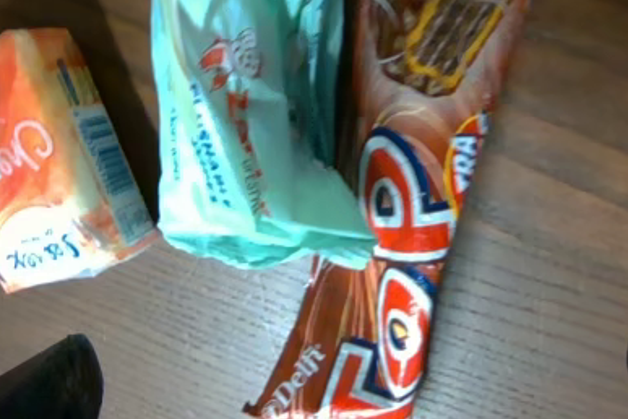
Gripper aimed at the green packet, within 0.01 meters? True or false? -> False.
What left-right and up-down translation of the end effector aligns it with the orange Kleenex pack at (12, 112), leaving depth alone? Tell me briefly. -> Go 0.096 meters left and 0.025 meters up.
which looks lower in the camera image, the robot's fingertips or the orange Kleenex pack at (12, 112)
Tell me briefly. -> In the camera image, the robot's fingertips appear lower than the orange Kleenex pack at (12, 112).
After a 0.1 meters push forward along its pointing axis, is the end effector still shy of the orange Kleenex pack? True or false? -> False.
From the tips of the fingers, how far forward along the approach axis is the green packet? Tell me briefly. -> 0.039 meters along the approach axis.
